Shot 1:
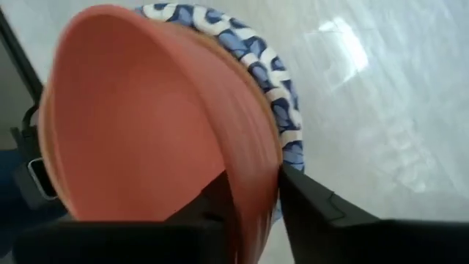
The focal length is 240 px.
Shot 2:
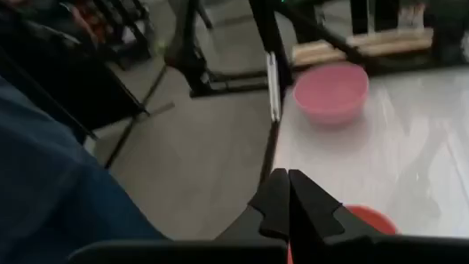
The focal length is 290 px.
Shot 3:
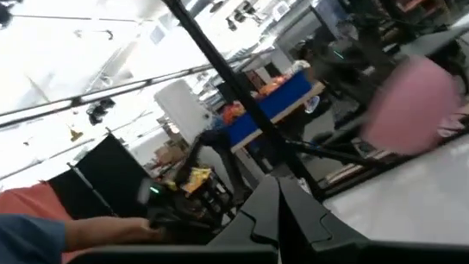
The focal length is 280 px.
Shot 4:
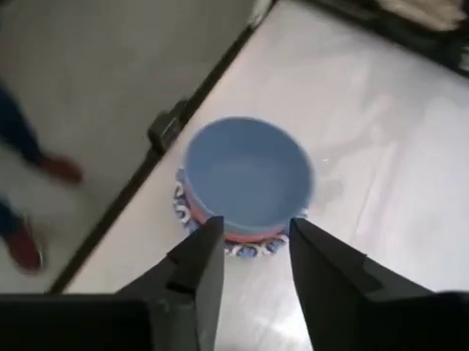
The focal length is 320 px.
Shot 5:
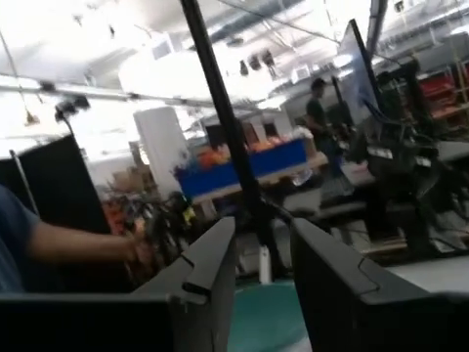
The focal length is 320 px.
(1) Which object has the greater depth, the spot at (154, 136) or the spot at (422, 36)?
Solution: spot at (422, 36)
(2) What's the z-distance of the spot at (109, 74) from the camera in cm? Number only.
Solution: 425.8
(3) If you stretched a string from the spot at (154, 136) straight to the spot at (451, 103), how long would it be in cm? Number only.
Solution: 451.2
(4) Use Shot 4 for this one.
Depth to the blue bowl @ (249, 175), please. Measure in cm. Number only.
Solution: 39.3
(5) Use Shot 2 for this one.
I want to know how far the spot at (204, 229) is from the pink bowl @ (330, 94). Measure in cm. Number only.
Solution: 111.8
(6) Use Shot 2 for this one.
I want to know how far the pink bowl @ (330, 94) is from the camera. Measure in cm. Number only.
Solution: 60.0
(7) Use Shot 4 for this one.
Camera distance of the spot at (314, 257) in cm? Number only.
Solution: 7.9
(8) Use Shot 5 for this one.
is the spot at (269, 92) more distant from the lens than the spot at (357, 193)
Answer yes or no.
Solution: yes
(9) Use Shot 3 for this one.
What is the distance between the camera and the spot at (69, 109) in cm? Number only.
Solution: 368.0
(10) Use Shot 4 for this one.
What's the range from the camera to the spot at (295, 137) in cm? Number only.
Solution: 54.6
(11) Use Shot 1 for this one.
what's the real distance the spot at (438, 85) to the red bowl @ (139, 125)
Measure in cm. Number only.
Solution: 22.7
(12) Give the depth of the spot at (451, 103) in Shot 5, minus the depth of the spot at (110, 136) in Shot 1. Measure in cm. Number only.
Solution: 470.9
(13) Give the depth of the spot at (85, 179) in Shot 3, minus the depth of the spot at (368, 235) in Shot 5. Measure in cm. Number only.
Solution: 118.0
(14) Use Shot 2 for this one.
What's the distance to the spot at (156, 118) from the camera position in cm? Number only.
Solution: 228.0
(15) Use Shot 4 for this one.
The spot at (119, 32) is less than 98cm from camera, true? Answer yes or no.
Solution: no
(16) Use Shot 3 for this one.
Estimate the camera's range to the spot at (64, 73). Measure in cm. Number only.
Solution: 380.6
